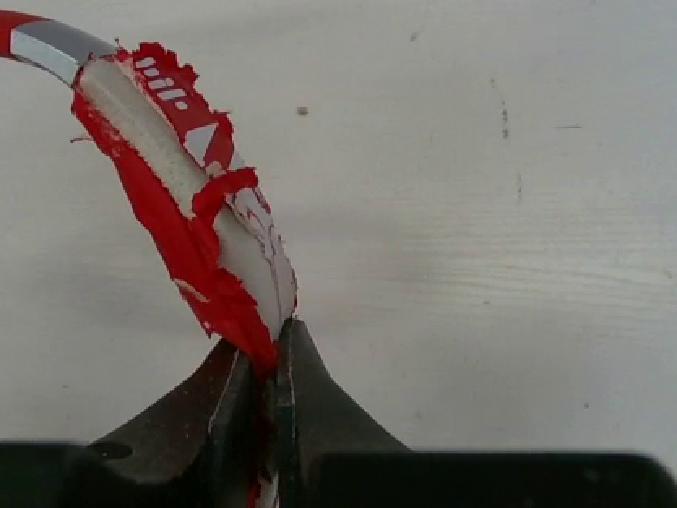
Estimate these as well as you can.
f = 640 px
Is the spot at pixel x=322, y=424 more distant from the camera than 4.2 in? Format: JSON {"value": false}
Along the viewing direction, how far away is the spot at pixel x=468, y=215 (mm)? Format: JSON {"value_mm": 340}
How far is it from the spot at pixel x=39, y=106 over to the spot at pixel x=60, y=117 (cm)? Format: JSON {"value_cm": 2.0}
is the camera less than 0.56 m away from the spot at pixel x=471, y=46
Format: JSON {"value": true}
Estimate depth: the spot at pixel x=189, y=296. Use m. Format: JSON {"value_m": 0.125}
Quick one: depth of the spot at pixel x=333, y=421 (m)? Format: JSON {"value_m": 0.088}
